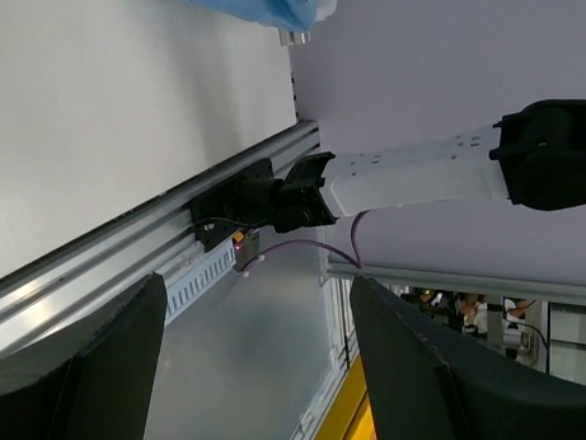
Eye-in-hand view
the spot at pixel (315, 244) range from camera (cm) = 89.3
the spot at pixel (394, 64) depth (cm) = 81.3
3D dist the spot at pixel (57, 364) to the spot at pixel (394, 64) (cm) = 81.5
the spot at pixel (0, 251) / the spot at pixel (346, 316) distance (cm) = 82.8
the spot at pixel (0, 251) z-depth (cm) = 36.4
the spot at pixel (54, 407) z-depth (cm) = 6.9
